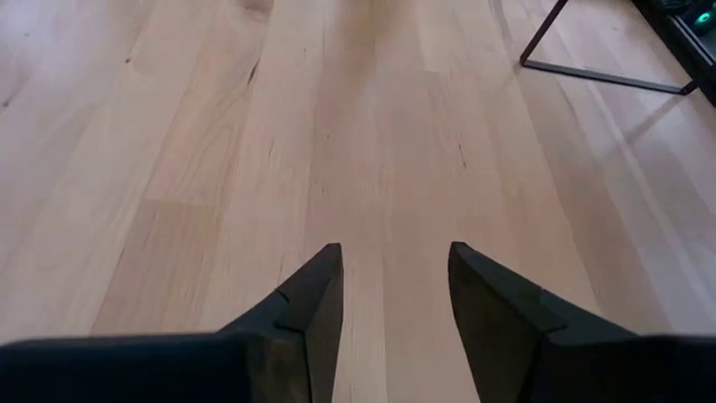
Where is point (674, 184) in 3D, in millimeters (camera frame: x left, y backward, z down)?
(-273, -309, -15)

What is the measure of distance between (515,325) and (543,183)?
24.2cm

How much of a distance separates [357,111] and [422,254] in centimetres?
12.4

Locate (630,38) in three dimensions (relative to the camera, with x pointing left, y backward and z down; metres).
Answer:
(-0.341, -0.448, -0.203)

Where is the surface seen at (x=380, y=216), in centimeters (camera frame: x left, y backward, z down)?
(-1.6, -23.2, 0.9)

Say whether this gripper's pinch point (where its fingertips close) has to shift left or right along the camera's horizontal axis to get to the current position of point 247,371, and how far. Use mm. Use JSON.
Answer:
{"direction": "left", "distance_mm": 21}

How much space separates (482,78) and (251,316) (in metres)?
0.34

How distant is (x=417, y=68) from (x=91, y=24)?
264mm

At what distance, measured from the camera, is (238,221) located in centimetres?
21.2

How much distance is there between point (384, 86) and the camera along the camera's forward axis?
0.30 meters

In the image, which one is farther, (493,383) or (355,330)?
(355,330)

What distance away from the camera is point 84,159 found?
21.3 centimetres

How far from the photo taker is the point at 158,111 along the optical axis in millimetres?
244

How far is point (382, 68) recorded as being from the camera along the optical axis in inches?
12.43

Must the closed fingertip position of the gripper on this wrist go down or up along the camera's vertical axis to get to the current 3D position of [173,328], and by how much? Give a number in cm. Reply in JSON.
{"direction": "down", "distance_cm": 4.2}

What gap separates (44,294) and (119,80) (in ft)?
0.50

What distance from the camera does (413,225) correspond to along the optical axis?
23.3cm

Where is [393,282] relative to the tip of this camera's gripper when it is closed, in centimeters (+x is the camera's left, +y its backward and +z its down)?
(-1.1, -10.0, 2.8)

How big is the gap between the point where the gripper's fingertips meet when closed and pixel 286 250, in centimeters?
11.1

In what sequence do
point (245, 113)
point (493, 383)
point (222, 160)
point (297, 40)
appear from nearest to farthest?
point (493, 383) → point (222, 160) → point (245, 113) → point (297, 40)

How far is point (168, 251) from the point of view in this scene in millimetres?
194

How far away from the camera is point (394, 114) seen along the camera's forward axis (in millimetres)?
287

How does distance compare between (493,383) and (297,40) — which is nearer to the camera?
(493,383)

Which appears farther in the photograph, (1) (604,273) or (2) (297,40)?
(2) (297,40)

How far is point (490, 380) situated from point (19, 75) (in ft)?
1.05

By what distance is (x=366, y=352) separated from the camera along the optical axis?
7.30 inches

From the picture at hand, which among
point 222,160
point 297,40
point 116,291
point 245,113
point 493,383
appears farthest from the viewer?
point 297,40
